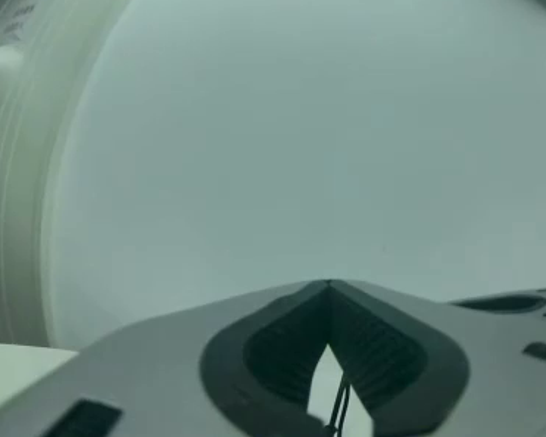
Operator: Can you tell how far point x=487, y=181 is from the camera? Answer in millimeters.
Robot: About 297 mm.
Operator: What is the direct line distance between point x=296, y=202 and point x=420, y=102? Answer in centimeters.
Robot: Roughly 29 cm in a straight line.
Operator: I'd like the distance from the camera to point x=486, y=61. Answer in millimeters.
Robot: Looks like 269 mm.
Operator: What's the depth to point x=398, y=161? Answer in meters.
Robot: It's about 0.32 m away.
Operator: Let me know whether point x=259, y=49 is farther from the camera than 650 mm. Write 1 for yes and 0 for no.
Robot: 0
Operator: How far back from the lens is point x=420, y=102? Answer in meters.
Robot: Roughly 0.30 m.
